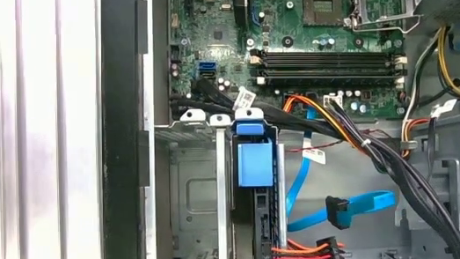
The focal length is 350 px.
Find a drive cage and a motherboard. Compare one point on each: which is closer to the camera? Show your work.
Drive cage: pixel (222, 218), depth ≈ 21.5 cm
Motherboard: pixel (328, 16), depth ≈ 36.5 cm
Comparison: 21.5 < 36.5
Answer: drive cage
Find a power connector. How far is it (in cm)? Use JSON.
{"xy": [334, 255], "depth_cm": 22.8}
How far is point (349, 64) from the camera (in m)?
0.356
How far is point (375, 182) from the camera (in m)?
0.384
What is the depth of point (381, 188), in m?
0.383
